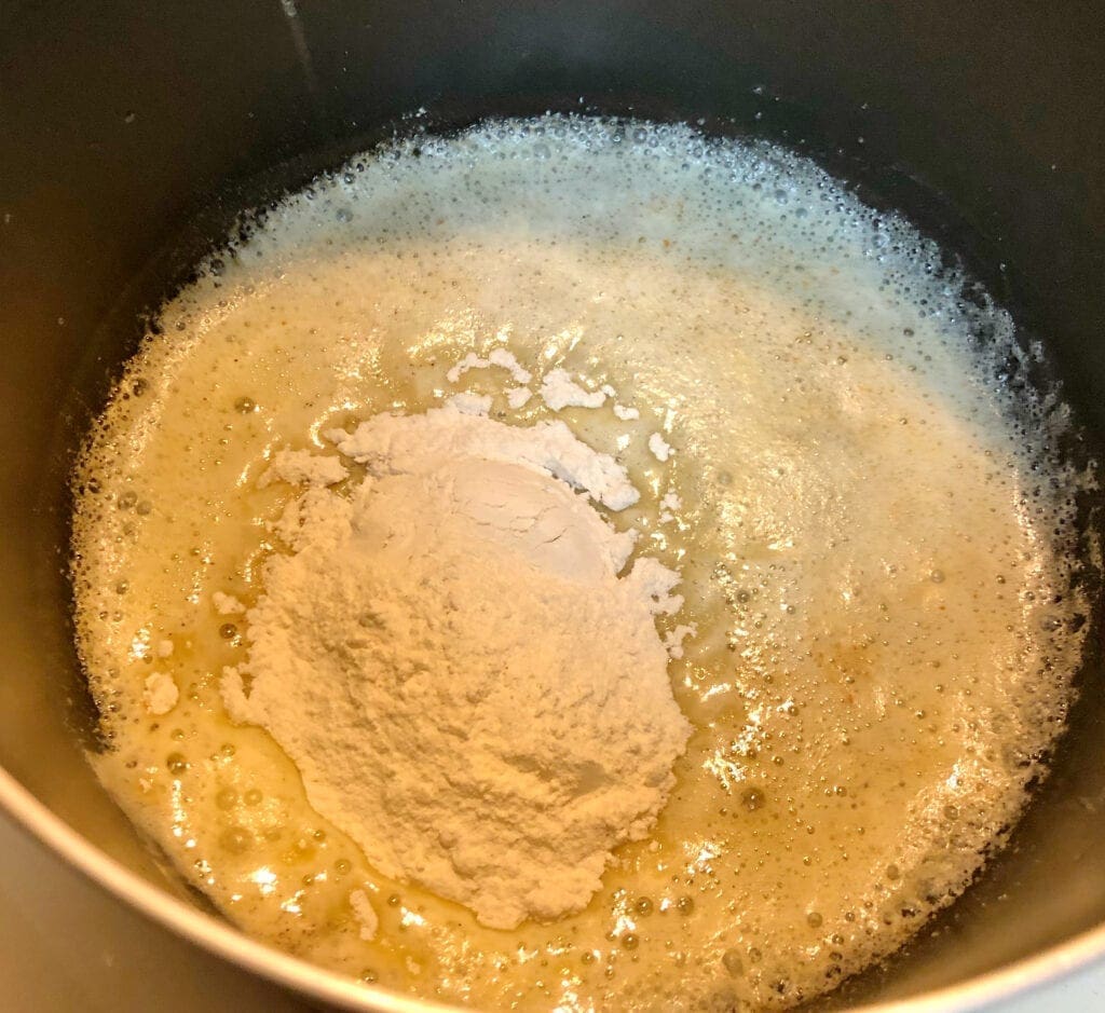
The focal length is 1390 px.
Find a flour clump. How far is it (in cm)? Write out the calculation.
Position in the image: (469, 659)
Edges: (395, 416), (545, 916)
Size in the image = sqrt((545 - 395)^2 + (916 - 416)^2) = 522 px
Physical size: about 8.5 cm
Distance from the camera = focal length * physical size / size in the image = 1390 * 8.5 / 522 = 22.6 cm
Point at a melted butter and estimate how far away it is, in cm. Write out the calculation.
Position in the image: (771, 545)
Edges: (105, 413), (1064, 669)
Size in the image = sqrt((1064 - 105)^2 + (669 - 413)^2) = 993 px
Physical size: about 18.1 cm
Distance from the camera = focal length * physical size / size in the image = 1390 * 18.1 / 993 = 25.3 cm
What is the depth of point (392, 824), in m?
0.222
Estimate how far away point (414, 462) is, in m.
0.248
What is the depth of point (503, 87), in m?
0.282
